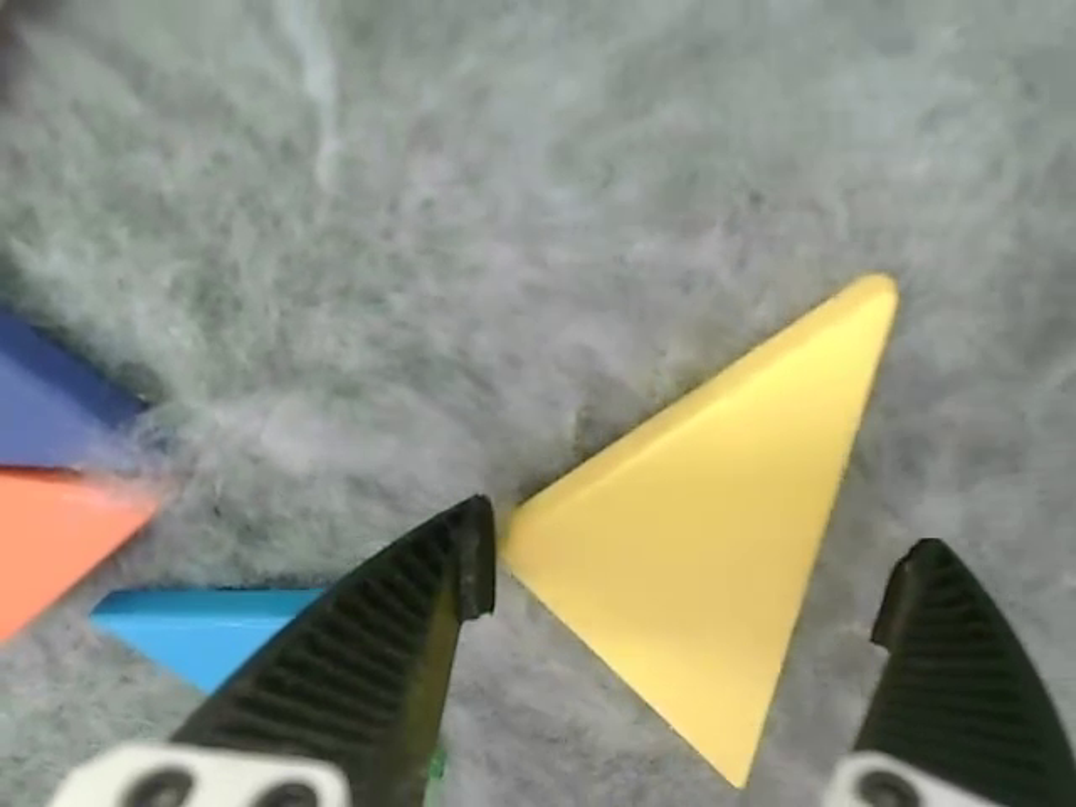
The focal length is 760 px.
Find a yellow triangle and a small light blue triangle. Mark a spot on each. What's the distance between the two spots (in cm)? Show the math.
Yellow triangle: pixel (669, 550), depth ≈ 12.4 cm
Small light blue triangle: pixel (199, 634), depth ≈ 13.5 cm
Gap in the image plane ≈ 8.3 cm
Depth gap = 13.5 - 12.4 = 1.1 cm
Straight-line distance = √(gap in the image plane² + depth gap²) = √(8.3² + 1.1²) = 8.4 cm
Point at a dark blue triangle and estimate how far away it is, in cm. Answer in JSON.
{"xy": [61, 411], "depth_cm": 11.5}
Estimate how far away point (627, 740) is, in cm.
15.4
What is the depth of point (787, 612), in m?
0.129
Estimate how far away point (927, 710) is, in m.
0.085
